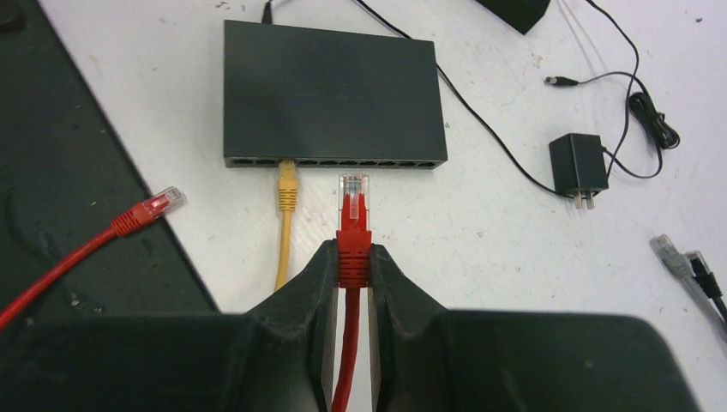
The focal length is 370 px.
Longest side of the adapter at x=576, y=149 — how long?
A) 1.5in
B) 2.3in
B
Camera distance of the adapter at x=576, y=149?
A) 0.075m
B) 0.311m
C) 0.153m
B
